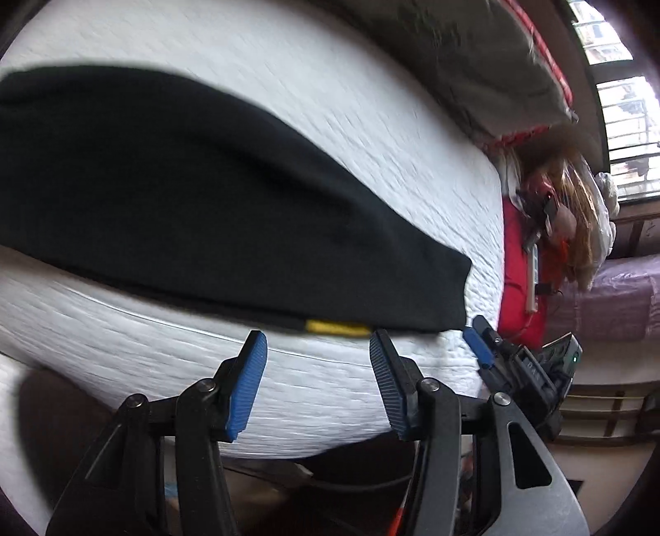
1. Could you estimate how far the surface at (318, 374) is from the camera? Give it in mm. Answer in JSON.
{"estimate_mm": 202}
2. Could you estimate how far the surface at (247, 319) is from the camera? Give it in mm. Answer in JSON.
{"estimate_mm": 168}
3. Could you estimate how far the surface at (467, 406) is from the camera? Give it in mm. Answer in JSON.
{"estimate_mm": 65}
